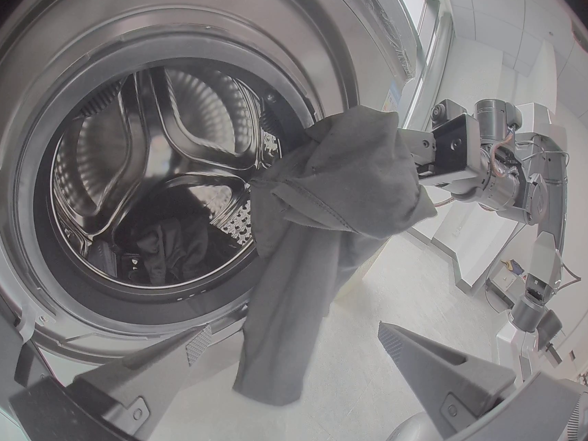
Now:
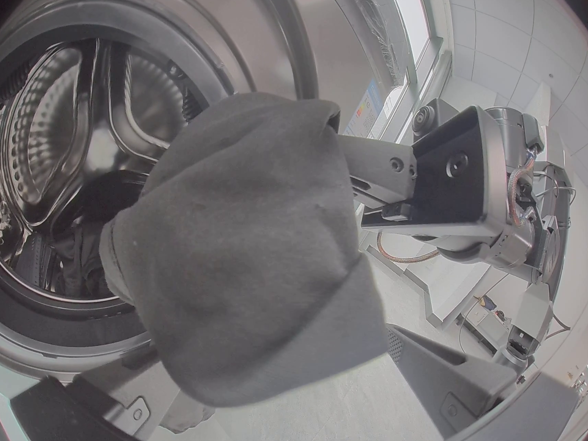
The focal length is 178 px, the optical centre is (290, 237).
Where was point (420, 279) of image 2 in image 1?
[448, 246]
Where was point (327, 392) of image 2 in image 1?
[370, 352]
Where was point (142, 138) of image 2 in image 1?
[193, 141]
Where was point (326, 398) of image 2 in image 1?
[370, 357]
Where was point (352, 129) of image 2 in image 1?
hidden
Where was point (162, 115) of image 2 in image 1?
[208, 120]
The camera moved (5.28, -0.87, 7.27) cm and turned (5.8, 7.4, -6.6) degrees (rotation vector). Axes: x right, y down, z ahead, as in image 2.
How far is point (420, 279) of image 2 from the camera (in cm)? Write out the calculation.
Match in image 1: (448, 246)
Lens distortion: too large to triangulate
Estimated depth ≈ 204.4 cm
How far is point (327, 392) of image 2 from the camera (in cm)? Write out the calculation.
Match in image 1: (370, 352)
Lens distortion: too large to triangulate
Estimated depth ≈ 49.3 cm
